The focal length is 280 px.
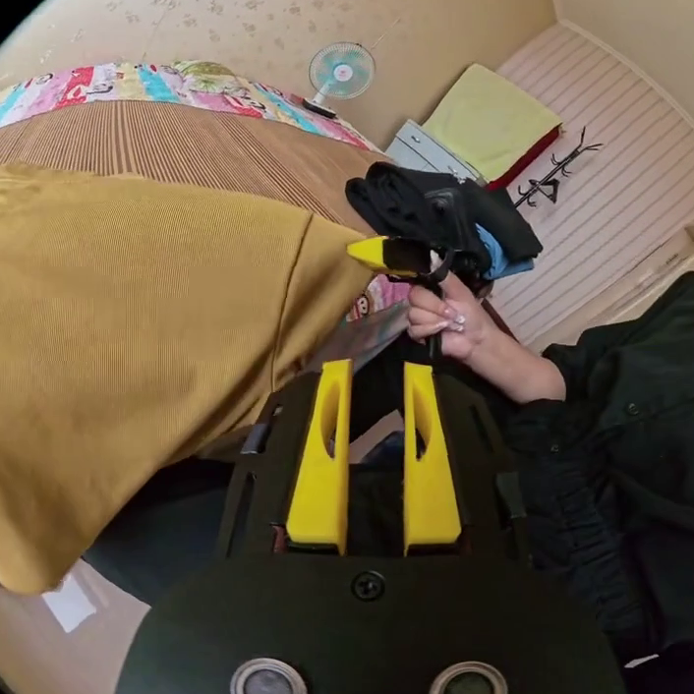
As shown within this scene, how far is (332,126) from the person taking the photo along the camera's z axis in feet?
4.170

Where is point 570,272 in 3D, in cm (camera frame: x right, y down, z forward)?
(204.3, -74.5, 200.3)

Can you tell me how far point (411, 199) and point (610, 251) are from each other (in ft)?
8.260

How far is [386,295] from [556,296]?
8.195 feet

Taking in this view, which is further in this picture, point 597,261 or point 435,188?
point 597,261

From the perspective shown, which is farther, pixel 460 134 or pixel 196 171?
pixel 460 134

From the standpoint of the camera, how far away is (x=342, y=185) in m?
0.767

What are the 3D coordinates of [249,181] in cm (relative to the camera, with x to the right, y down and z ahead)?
(-21.1, -34.6, 51.3)

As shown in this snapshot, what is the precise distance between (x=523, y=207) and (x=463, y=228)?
2185mm

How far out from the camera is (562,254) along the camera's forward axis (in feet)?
6.581

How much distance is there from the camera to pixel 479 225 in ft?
2.298

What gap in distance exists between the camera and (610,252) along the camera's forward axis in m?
1.699

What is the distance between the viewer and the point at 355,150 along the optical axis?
3.758 ft

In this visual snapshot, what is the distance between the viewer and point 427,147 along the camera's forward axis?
205.4 centimetres

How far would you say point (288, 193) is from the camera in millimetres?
564

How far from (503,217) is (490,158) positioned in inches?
73.58

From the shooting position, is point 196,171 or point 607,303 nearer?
point 196,171

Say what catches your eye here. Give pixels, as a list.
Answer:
- small fan [341, 71]
- yellow shirt [122, 321]
